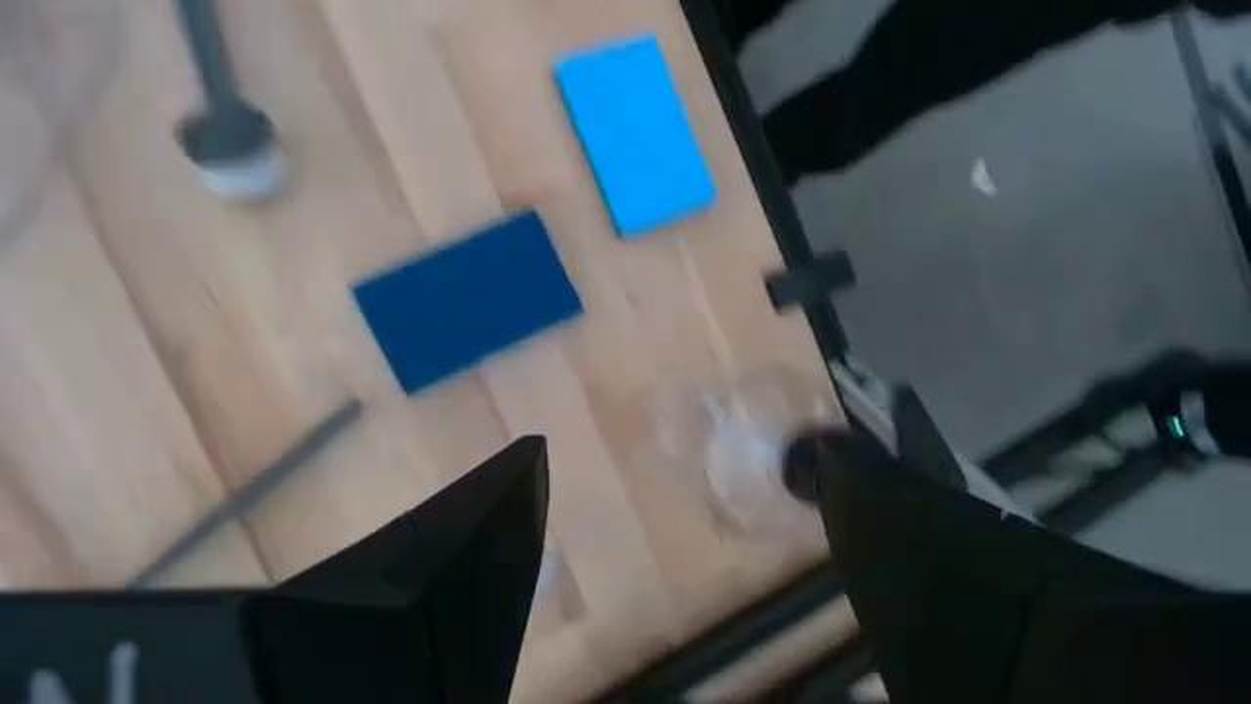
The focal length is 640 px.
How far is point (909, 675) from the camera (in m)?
0.079
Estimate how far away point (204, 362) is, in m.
0.309
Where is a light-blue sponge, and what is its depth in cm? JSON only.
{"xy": [636, 133], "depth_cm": 36.1}
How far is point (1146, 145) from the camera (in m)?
1.646
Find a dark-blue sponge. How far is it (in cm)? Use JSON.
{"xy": [470, 296], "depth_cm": 33.4}
